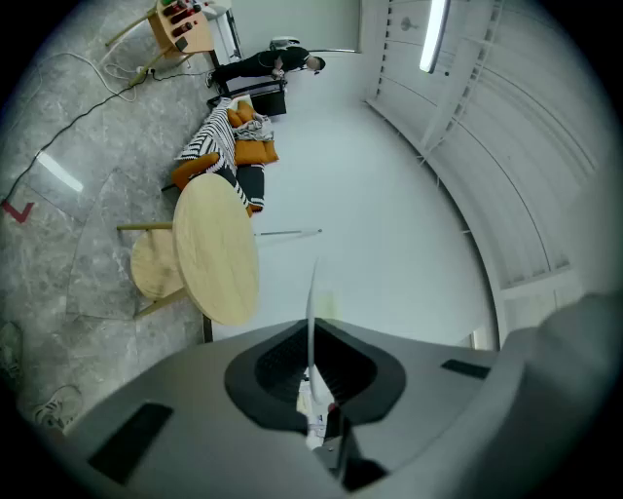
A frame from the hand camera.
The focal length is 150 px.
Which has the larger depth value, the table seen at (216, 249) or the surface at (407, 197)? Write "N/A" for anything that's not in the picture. The more distant is the surface at (407, 197).
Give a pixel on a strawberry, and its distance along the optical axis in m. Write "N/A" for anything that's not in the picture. N/A
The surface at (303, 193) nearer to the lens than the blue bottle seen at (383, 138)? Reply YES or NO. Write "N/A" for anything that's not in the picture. N/A
